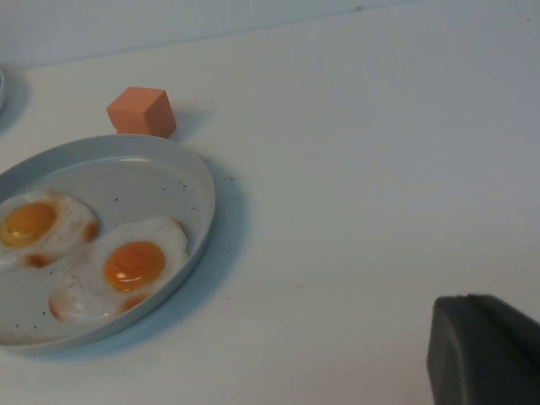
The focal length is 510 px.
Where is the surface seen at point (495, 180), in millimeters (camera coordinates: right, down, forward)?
(164, -16, 379)

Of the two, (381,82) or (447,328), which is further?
(381,82)

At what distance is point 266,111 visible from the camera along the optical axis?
0.476 m

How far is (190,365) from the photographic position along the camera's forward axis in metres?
0.293

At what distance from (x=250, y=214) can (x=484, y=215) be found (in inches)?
6.42

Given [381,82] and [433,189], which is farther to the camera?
[381,82]

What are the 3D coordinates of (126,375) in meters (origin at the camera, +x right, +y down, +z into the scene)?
(-0.083, 0.100, 0.292)

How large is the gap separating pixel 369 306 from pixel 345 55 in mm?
313

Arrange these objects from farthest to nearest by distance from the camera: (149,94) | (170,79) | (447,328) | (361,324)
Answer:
(170,79)
(149,94)
(361,324)
(447,328)

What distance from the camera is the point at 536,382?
89 millimetres

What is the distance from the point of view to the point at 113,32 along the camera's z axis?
58.0 centimetres

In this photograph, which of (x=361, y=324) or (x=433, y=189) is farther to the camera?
(x=433, y=189)

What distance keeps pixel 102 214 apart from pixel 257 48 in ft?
0.920

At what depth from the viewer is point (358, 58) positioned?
0.530 meters

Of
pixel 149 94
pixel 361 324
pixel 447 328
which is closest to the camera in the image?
pixel 447 328

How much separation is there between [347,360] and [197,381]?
85mm

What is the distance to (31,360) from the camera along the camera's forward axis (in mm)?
305

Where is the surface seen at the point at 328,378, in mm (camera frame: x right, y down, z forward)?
(32, 96, 279)

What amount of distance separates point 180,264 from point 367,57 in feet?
1.036

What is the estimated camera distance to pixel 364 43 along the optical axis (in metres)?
0.553

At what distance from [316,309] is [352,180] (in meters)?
0.121

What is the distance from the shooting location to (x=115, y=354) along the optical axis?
0.993 feet

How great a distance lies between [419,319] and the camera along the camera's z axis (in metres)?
0.301
